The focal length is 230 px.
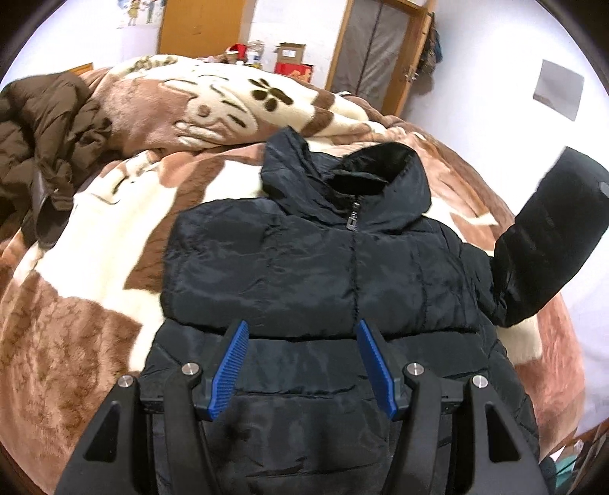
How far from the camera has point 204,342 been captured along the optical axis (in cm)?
19.8

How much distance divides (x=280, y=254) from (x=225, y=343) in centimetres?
17.1

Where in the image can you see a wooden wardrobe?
(205,30)

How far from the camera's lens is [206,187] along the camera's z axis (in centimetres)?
39.8

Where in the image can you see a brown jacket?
(41, 126)

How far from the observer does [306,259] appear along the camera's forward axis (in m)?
0.26

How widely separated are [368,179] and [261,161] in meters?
0.27

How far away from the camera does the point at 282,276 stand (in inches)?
9.51

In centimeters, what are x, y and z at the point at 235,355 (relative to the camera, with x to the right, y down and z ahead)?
(-2.9, 4.1, 9.5)

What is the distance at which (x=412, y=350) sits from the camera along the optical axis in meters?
0.23

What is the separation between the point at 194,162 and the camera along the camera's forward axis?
1.494 ft

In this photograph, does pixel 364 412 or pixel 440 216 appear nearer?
pixel 364 412

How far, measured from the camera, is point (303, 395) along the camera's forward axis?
0.615 ft

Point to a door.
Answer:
(376, 53)

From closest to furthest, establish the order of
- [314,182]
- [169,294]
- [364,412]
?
[364,412], [169,294], [314,182]

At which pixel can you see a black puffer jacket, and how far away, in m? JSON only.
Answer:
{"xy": [324, 274], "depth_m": 0.251}

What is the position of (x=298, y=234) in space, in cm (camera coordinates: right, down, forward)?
(-0.4, -3.3, 28.0)

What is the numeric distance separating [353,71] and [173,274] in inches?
123.21

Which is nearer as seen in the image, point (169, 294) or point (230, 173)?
point (169, 294)

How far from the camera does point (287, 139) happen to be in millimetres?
375
